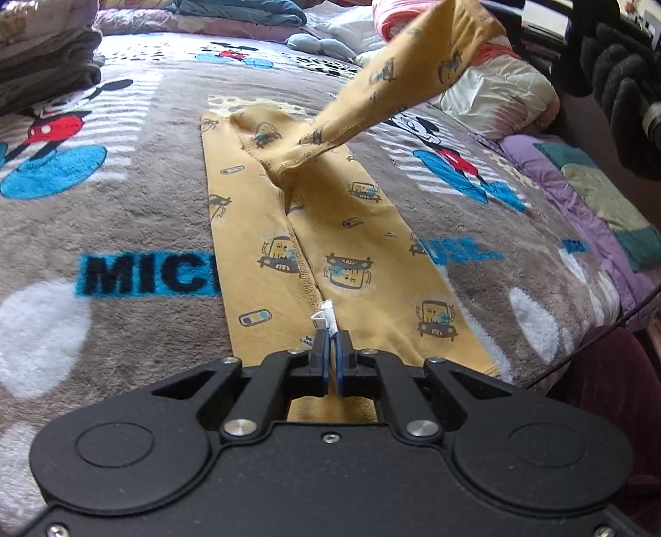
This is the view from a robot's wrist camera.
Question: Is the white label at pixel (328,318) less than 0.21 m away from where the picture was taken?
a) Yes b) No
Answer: a

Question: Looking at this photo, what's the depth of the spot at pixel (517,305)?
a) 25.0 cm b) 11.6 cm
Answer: a

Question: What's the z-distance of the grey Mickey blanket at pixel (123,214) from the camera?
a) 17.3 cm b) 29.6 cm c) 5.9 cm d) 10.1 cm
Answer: a

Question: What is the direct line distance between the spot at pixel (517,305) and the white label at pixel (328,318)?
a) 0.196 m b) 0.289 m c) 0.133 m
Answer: a

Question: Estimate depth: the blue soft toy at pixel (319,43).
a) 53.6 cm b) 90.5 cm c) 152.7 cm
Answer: b

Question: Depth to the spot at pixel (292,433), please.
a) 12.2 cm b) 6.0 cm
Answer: b

